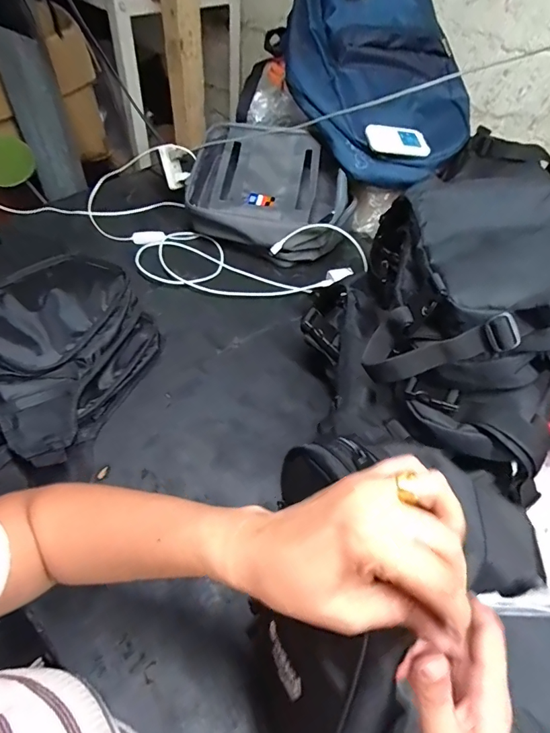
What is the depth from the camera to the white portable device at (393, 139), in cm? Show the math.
Edge pixels: (366, 137), (428, 145)
Physical size parallel to the image plane: about 11.0 cm
Apparent size = sqrt((428 - 366)^2 + (145 - 137)^2) = 63 px
Focal length: about 430 px
Depth = focal length * physical size / apparent size = 430 * 11.0 / 63 = 75.1 cm
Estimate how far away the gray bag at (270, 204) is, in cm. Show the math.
Edge pixels: (184, 201), (354, 202)
Physical size parallel to the image plane: about 31.9 cm
Apparent size = sqrt((354 - 184)^2 + (202 - 201)^2) = 170 px
Depth = focal length * physical size / apparent size = 430 * 31.9 / 170 = 80.7 cm
